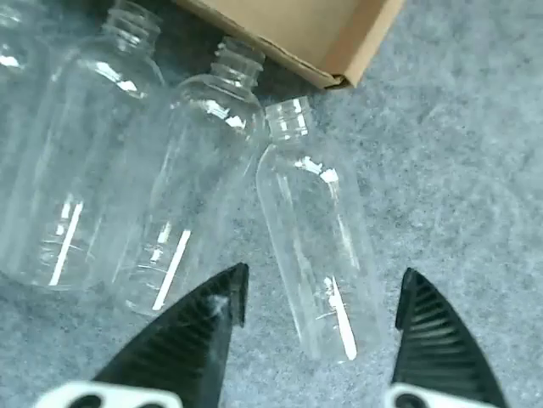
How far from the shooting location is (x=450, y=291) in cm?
20.2

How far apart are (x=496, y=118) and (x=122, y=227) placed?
0.186 m

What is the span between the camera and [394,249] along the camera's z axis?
19.5cm

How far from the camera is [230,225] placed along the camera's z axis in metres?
0.185

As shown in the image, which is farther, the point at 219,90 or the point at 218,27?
the point at 218,27

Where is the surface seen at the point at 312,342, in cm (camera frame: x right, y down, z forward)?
(1.7, 7.4, 20.4)

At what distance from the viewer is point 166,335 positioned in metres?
0.091

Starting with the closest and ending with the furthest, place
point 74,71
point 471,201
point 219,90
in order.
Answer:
point 219,90 → point 74,71 → point 471,201

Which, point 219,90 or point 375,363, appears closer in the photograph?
point 219,90

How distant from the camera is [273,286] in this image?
0.640 ft

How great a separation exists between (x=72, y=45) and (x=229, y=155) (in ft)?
0.261

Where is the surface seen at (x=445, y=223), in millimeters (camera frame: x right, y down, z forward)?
(83, 9, 194)

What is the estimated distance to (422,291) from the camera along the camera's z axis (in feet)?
0.358

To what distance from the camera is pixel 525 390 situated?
222 millimetres

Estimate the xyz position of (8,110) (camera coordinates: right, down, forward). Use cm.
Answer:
(-11.8, -4.1, 16.5)

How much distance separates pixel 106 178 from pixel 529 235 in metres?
0.212

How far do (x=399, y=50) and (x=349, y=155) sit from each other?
5.2 cm

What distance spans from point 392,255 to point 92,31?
0.564 ft

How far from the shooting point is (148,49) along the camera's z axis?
14.6 cm

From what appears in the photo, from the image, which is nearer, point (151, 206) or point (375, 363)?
point (151, 206)

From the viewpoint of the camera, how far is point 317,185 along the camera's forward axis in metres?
0.184

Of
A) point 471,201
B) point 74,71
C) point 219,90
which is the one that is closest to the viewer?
point 219,90

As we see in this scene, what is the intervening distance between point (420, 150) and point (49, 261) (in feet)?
0.605
